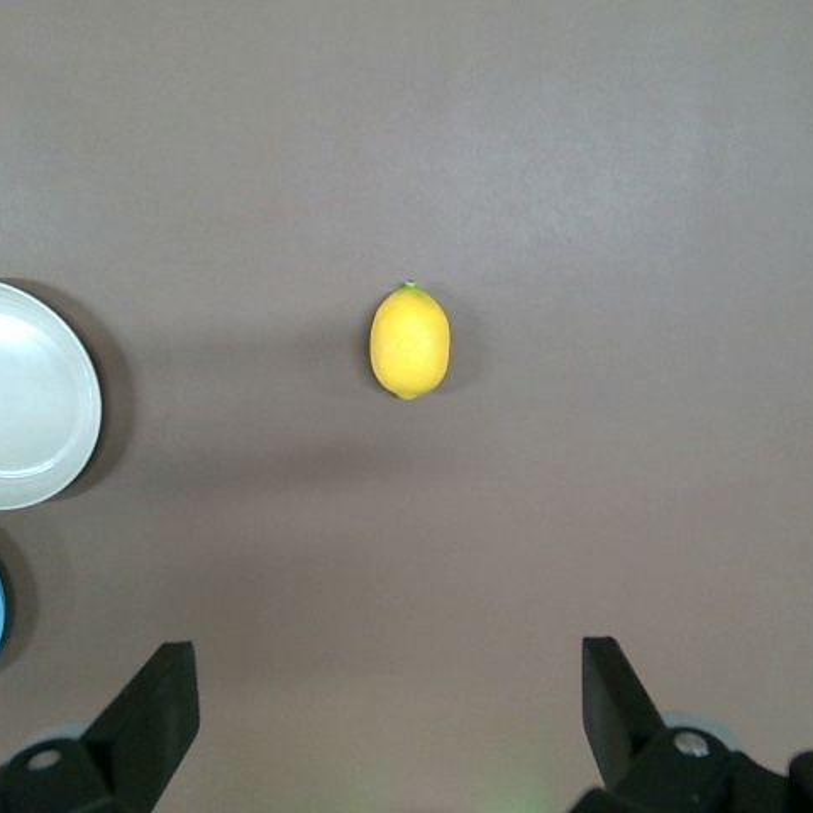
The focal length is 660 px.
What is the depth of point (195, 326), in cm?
54.8
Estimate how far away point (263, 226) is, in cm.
53.2
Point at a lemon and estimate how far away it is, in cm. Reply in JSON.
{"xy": [409, 331], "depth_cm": 49.0}
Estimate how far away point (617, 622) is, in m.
0.603
